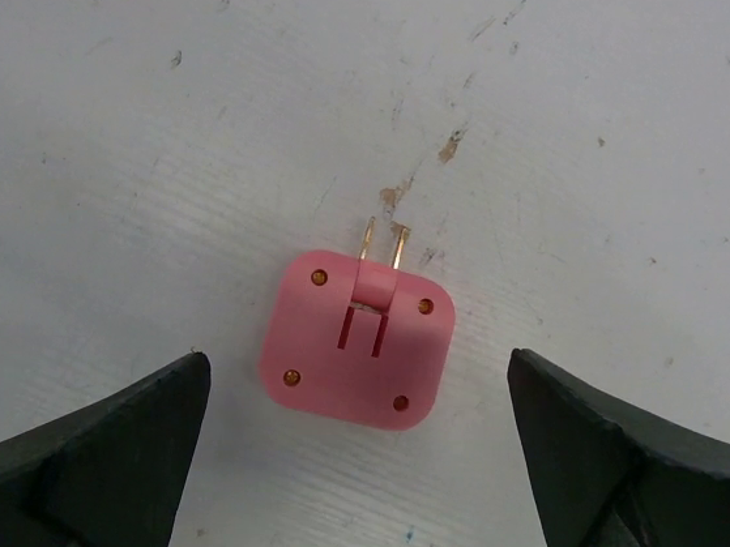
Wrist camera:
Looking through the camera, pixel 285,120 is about one hundred ninety-two millimetres away.
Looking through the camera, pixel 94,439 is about ninety millimetres away.
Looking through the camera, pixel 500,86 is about two hundred eight millimetres away.
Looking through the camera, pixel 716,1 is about two hundred twenty-seven millimetres away.
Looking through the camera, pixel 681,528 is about sixty-four millimetres away.
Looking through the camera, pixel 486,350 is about two hundred three millimetres away.
